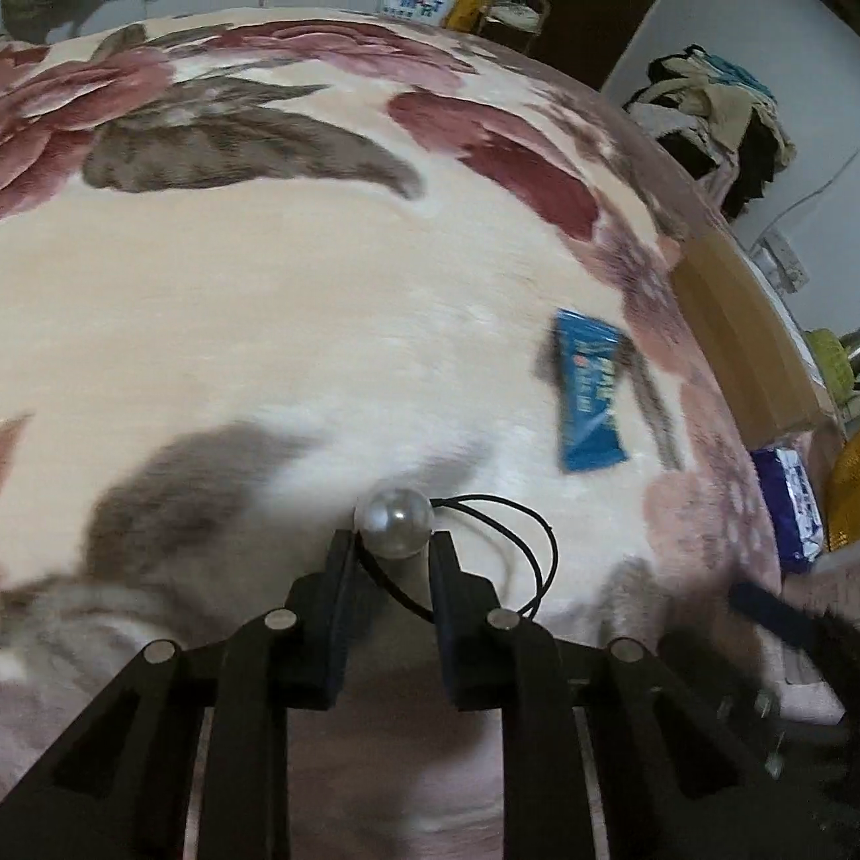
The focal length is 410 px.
the pearl at (393,518) width estimate = 2.6cm
greater camera distance (the cardboard box at (721,311), the small blue sachet at (589,344)) = the cardboard box
the pearl at (393,518) depth value = 12.6cm
the cardboard box at (721,311) to the small blue sachet at (589,344) dist = 18.5cm
the floral blanket at (202,279) depth = 16.4cm
